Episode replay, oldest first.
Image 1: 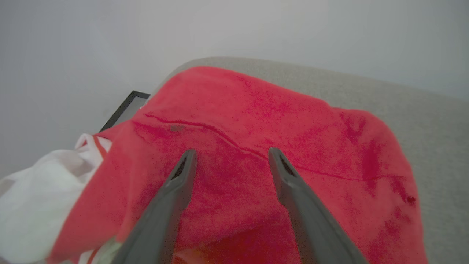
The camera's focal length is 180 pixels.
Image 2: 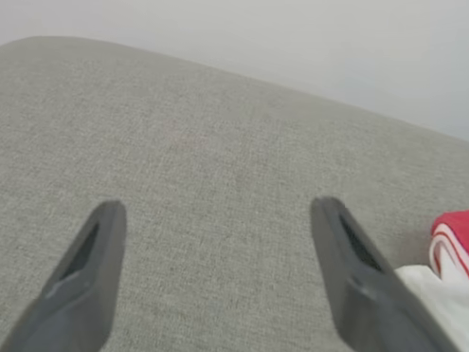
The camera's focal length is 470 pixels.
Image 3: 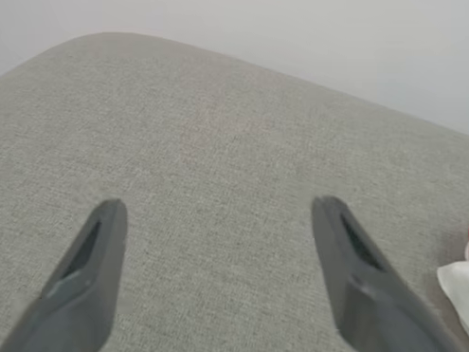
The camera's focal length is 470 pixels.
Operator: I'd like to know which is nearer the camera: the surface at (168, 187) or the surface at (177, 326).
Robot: surface at (177, 326)
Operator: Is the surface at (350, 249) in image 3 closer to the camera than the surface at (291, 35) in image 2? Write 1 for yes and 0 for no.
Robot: 1
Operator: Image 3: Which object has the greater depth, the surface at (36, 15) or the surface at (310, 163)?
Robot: surface at (36, 15)
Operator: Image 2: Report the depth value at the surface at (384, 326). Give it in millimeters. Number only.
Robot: 73
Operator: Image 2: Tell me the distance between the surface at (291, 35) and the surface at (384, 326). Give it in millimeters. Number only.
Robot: 542
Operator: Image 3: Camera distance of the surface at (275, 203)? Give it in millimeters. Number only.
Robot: 295
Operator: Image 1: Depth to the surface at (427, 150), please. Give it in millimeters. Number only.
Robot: 218
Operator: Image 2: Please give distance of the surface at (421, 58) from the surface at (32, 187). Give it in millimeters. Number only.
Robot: 485
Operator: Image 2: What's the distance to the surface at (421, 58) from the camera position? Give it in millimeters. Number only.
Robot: 573
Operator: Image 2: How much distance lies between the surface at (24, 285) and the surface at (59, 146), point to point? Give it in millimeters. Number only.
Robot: 113
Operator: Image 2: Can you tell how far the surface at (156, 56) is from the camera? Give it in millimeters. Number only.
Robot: 464
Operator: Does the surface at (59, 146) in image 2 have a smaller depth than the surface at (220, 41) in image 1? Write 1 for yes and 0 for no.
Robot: 1
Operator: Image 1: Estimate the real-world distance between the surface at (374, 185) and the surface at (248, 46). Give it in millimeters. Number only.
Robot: 334
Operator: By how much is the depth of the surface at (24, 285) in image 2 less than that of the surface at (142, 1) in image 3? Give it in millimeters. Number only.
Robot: 415
